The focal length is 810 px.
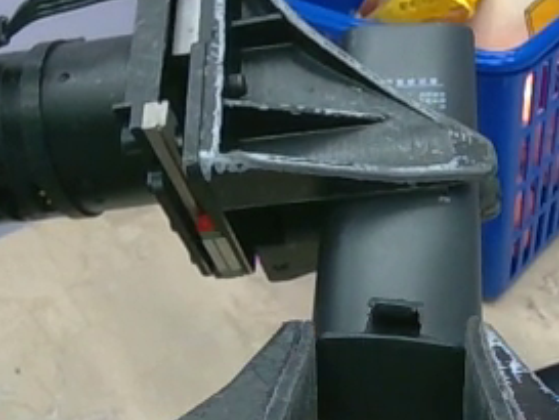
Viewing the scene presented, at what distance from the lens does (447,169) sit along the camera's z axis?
0.737 feet

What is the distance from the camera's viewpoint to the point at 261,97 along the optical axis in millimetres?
253

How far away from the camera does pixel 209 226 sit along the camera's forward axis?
24.4 cm

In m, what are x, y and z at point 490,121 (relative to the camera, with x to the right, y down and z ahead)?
(0.109, -0.046, 0.408)

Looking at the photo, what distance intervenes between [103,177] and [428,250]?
0.354ft

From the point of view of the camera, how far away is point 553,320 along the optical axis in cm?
50.1

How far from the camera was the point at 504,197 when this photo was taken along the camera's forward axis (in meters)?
0.455

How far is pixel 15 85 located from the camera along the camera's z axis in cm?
26.4

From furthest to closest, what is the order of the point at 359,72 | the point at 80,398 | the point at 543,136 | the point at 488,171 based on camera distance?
the point at 80,398 > the point at 543,136 > the point at 359,72 > the point at 488,171

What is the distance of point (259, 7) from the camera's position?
0.269m

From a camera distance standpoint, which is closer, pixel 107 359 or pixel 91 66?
pixel 91 66

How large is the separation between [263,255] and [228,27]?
0.234ft

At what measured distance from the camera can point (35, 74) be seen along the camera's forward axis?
0.264 m

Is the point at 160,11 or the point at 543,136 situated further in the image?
the point at 543,136

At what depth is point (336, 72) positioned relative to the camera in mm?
254

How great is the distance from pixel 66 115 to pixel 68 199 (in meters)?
0.028

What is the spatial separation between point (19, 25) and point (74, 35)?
382 millimetres

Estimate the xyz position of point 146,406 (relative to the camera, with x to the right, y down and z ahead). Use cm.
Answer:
(-8.1, 12.1, 50.9)

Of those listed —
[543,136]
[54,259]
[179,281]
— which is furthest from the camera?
[54,259]

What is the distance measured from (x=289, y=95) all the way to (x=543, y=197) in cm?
29.5

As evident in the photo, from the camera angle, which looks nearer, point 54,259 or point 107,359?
point 107,359

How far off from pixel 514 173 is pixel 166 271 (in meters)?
0.275

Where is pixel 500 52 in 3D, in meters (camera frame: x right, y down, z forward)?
(0.103, -0.073, 0.367)
